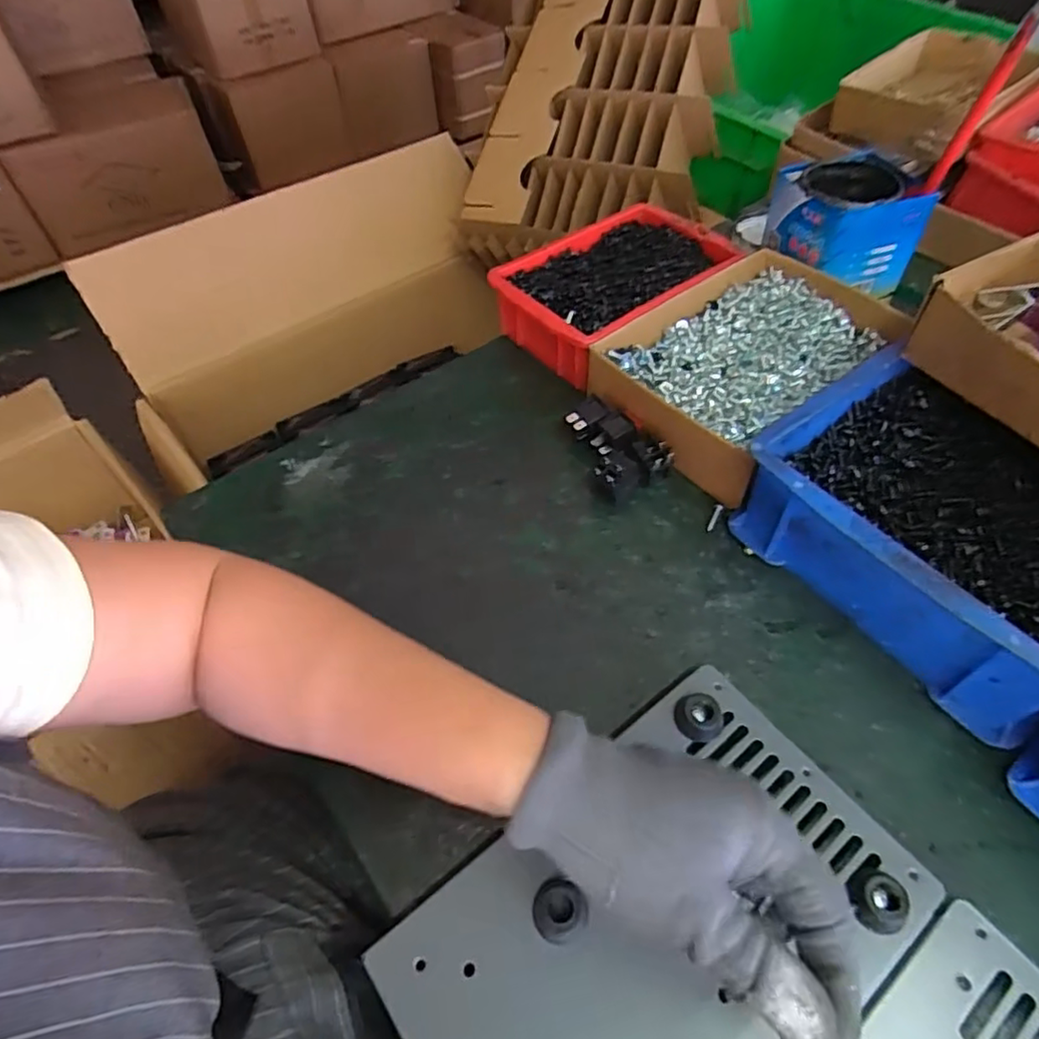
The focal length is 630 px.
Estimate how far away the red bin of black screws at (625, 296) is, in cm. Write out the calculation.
Opposite edges: (518, 346), (676, 215)
Physical size ≈ 18.4 cm
Size in the image = √((676 - 518)² + (346 - 215)²) = 205 px
Distance = focal length × physical size / size in the image = 630 × 18.4 / 205 = 56.5 cm
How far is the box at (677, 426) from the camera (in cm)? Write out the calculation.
Opposite edges: (875, 297), (691, 483)
Physical size ≈ 20.7 cm
Size in the image = √((875 - 691)² + (483 - 297)²) = 262 px
Distance = focal length × physical size / size in the image = 630 × 20.7 / 262 = 49.8 cm
